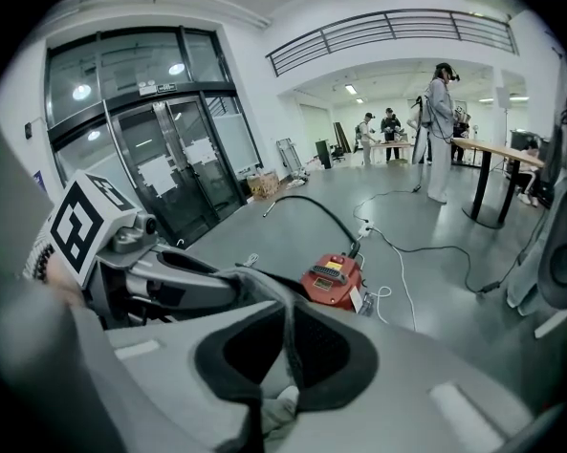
Measure the straight-line distance from point (x=285, y=169) to the red vacuum cleaner at (x=334, y=277).
11.7 feet
What's the range from the camera to the red vacuum cleaner at (x=334, y=277)?
1.5 feet
Measure how far point (x=339, y=187) and point (x=272, y=270) are from each other.
6.2 feet
Between point (x=317, y=223) and point (x=212, y=274), how far is it?
5.1 feet
If you measured straight from point (x=236, y=138) to point (x=209, y=249) with a ruler, what would you get?
7.9 feet
Along the viewing direction, how far away is point (x=209, y=249)?
6.2 feet
Tell me the distance from the camera to point (x=317, y=223).
5.4 feet
In this picture, how far from the camera is point (x=212, y=274)?
0.5 feet
